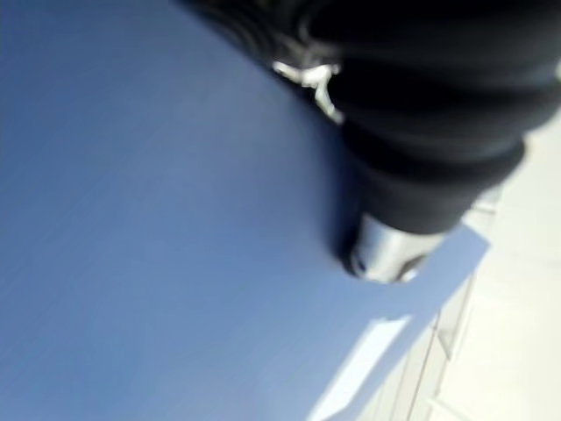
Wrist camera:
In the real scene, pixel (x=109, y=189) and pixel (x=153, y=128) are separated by 1.9 centimeters, point to point.
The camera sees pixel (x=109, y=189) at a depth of 6.6 centimeters.
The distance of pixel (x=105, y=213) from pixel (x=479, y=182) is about 9.2 centimeters.
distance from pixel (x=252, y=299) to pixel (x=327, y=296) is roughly 3.3 centimeters
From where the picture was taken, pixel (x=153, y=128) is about 6.2 centimeters away.
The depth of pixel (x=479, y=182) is 6.2 centimeters.
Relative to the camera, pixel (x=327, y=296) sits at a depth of 11.6 centimeters.
